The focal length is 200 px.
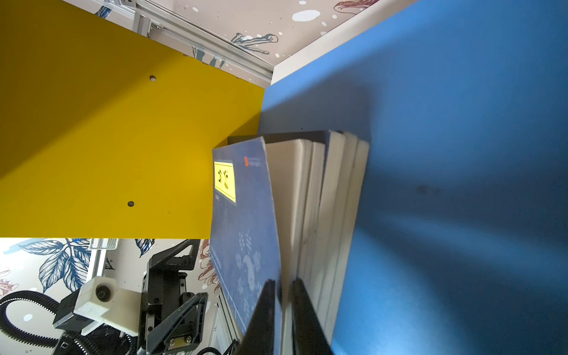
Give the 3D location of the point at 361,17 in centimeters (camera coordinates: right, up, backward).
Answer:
(13.5, 25.4, -34.5)

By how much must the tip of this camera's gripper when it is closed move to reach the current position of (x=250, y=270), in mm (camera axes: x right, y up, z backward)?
(-20, -8, -34)

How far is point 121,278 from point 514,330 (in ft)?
2.600

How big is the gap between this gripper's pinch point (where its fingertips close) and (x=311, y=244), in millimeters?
24

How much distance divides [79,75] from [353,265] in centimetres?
27.7

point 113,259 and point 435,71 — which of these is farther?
point 113,259

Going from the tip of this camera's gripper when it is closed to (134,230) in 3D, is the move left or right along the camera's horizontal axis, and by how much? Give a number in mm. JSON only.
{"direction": "left", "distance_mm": 163}

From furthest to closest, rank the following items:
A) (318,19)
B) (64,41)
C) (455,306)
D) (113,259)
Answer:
(113,259)
(318,19)
(64,41)
(455,306)

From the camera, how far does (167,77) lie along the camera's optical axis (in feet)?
0.718

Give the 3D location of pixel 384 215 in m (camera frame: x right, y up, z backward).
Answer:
(0.054, -0.020, -0.106)

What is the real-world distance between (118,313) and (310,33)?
576 millimetres

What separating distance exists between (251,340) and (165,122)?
226mm

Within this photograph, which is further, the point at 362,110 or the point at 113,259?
the point at 113,259

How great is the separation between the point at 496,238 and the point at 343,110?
10.1 centimetres

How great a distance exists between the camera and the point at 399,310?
93 mm

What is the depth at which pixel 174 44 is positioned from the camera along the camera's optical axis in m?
0.555

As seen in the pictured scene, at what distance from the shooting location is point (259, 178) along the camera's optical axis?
111 mm

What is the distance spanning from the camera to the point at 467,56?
8.4 cm

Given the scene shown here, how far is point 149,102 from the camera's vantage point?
213 millimetres

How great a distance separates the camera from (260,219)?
112mm

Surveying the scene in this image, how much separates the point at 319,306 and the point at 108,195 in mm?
226

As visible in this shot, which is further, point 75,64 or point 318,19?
point 318,19

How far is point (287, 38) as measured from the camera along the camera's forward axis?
49.7 cm

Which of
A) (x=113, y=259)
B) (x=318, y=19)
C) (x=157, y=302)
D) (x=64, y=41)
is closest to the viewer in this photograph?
(x=64, y=41)

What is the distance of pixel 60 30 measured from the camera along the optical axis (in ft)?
0.579

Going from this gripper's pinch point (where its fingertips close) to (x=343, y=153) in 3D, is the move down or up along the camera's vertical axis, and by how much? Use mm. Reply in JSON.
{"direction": "up", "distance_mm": 61}

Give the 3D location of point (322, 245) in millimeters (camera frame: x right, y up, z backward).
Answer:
(21, -35, -105)
